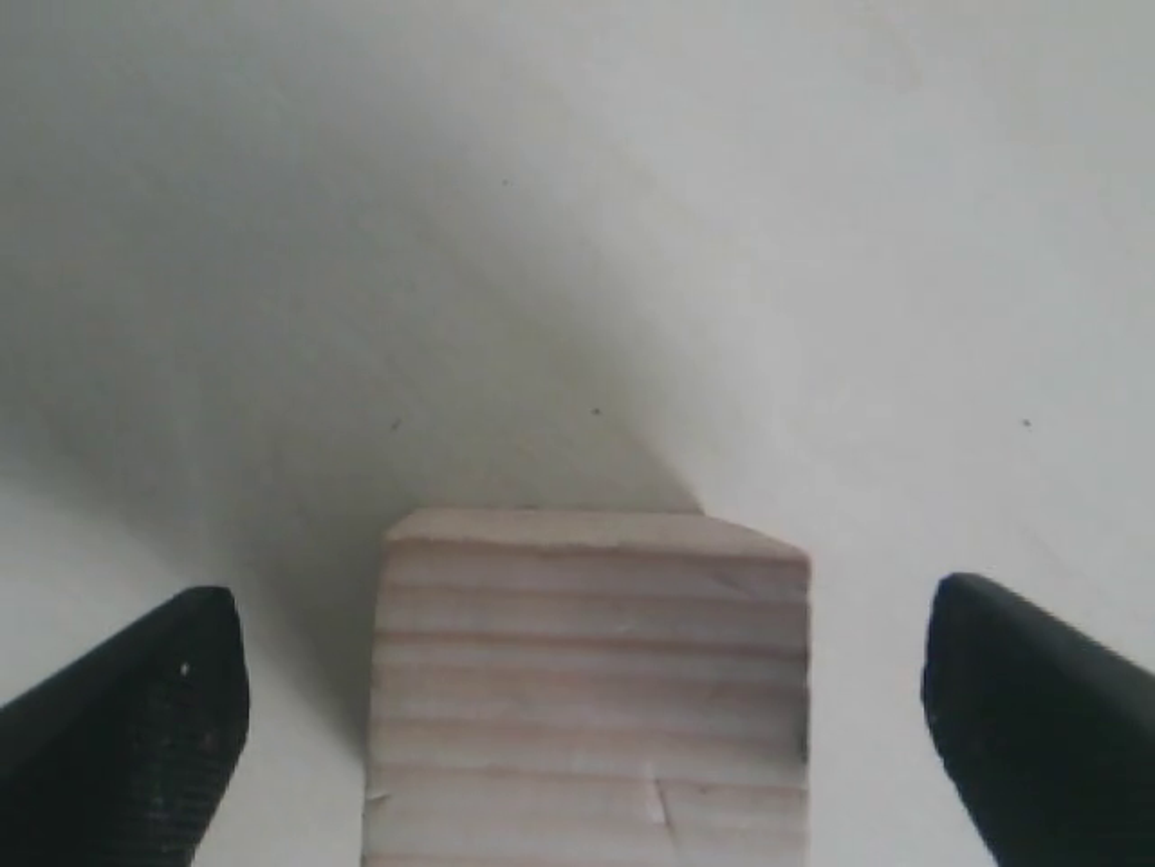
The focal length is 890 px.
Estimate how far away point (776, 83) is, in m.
0.159
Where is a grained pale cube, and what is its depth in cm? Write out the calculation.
Location: (591, 703)
Endpoints: (372, 689), (805, 689)
Size in pixels = 805 − 372 = 433 px
Actual size ≈ 4.9 cm
Distance from the camera = focal length × actual size ÷ size in pixels = 890 × 4.9 ÷ 433 = 10.1 cm
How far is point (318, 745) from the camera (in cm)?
14.5
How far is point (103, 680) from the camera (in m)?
0.088
